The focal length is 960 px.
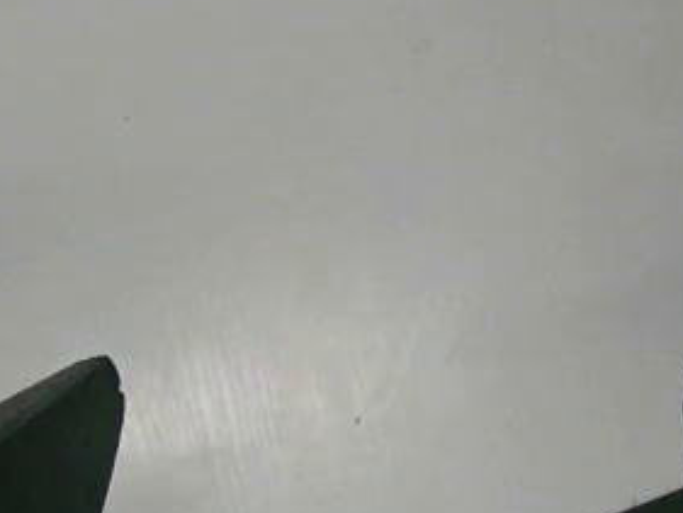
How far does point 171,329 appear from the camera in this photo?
37.4 cm

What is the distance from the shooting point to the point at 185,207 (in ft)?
1.264

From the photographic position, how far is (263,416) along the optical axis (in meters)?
0.379

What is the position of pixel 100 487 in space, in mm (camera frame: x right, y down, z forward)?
(-35, 34, 142)

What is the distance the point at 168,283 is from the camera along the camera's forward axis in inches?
14.85

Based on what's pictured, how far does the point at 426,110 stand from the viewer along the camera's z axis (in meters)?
0.432

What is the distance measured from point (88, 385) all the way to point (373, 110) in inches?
11.85

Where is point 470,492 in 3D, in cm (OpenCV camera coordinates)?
(5.5, 10.0, 40.3)

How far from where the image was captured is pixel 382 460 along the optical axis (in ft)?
1.288

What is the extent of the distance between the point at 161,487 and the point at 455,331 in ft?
0.458

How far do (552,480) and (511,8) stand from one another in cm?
22.4

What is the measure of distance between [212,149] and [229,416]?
108mm

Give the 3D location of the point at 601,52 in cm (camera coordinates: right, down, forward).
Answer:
(13.1, -10.3, 47.4)

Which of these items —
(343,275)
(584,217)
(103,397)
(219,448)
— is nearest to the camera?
(103,397)

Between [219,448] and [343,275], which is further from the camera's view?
[343,275]

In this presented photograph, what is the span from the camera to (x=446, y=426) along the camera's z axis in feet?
1.328

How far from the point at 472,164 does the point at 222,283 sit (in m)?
0.130

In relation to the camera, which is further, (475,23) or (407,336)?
(475,23)

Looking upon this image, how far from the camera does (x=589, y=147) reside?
459 millimetres

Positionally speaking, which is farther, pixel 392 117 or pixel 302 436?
pixel 392 117

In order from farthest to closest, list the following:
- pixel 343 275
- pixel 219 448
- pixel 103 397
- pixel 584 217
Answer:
pixel 584 217
pixel 343 275
pixel 219 448
pixel 103 397

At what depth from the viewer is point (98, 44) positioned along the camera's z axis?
1.266 feet

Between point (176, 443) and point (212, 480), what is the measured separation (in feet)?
0.065
